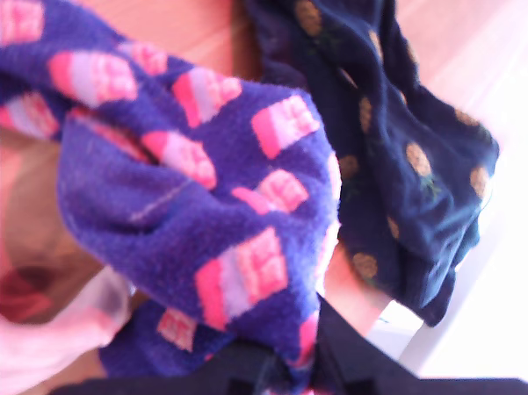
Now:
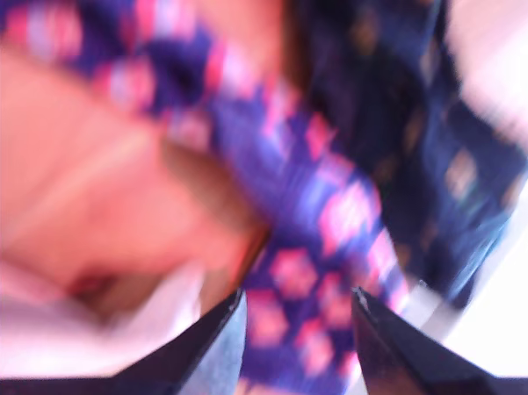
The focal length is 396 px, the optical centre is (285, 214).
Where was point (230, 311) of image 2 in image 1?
on the gripper
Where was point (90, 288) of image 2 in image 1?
[21, 291]
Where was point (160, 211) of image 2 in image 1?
hidden
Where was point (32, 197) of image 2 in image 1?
out of view
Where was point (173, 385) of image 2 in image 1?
on the gripper
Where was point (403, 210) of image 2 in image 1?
[367, 210]
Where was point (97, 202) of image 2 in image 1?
[31, 196]
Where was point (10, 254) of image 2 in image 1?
out of view
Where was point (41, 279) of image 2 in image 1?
out of view
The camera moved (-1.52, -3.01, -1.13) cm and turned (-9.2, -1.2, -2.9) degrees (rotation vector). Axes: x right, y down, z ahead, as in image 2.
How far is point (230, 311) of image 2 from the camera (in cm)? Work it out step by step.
In image 1: it moves with the camera, so can't triangulate
Depth ≈ 11.2 cm
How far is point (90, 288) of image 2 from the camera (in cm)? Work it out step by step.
In image 1: (21, 291)
Lens distortion: small
Corrected for the turn = (21, 291) rotated by (9.2, 1.2, 2.9) degrees = (35, 213)
Parallax in y = 213 − 288 = -75 px
Pixels from centre = 213 − 214 = -1 px
Depth = (focal length × move down − pixels from centre × move ahead) ÷ parallax = (396 × (-3.01) − (-1) × (-1.13)) ÷ (-75) = (-1191.96 − 1.13) ÷ (-75) = -1193.09 ÷ (-75) = 15.9 cm
